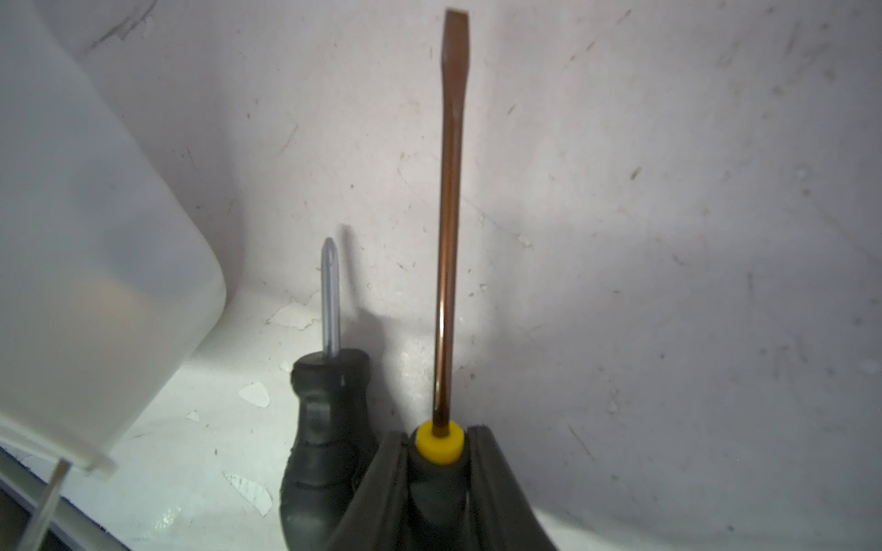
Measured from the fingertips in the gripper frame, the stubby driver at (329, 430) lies 1.4 in left, 0.1 in up and 0.2 in forward.
